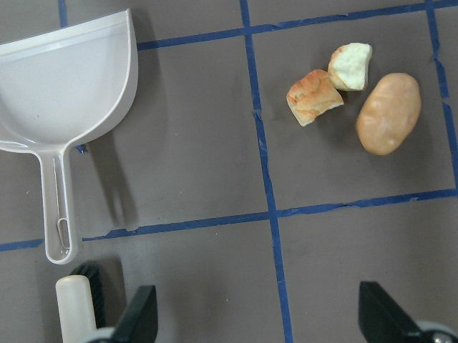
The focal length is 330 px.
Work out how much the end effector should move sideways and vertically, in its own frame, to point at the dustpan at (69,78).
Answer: 0.225 meters left, 0.151 meters up
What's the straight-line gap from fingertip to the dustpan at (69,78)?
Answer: 0.396 meters
